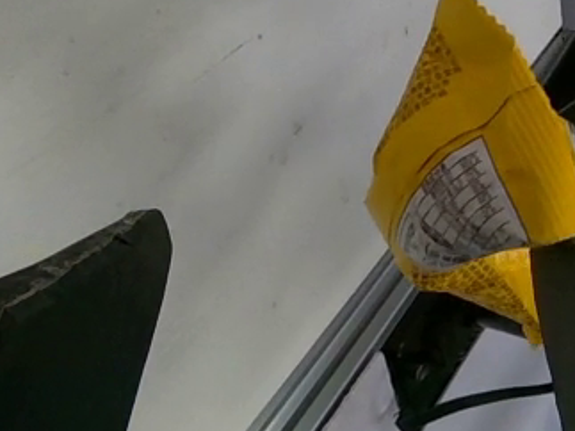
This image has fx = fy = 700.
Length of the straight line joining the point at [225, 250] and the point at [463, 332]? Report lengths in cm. Around 25.2 cm
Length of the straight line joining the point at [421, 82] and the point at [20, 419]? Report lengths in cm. Around 9.6 cm
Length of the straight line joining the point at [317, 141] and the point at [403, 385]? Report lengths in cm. Around 18.4 cm
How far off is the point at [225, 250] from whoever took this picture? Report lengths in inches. Around 11.6 in
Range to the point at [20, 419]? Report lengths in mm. Around 97 mm
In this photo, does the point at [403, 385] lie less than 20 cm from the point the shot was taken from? No
